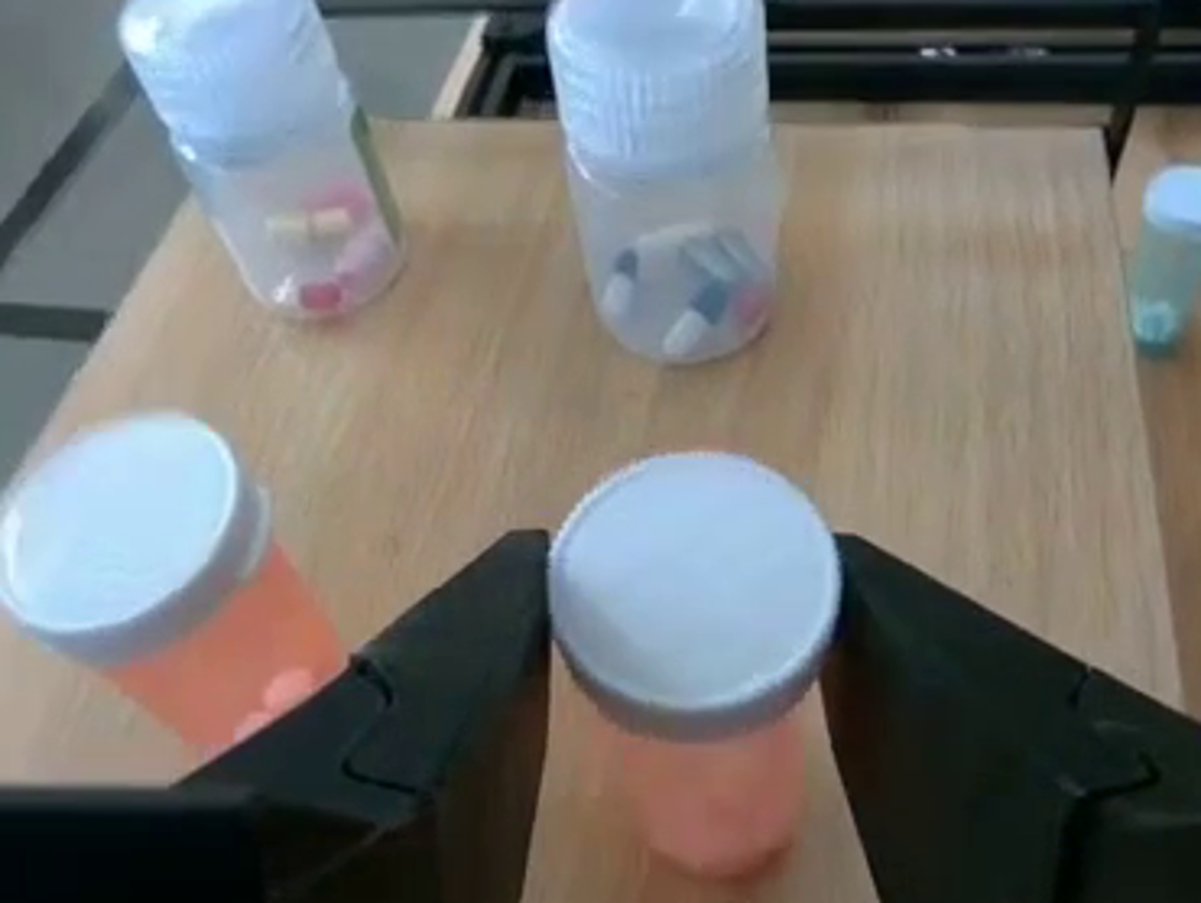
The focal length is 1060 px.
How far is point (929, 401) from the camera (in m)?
0.173
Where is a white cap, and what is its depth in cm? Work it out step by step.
Location: (696, 570)
Edge pixels: (694, 456), (694, 738)
Span in pixels = 738 - 456 = 282 px
Real span ≈ 2.7 cm
Depth = focal length · real span / span in pixels = 1060 · 2.7 / 282 = 10.1 cm
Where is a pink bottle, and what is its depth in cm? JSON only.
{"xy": [147, 576], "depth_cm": 10.3}
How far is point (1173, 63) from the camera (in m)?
0.416
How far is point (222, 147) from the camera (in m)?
0.172
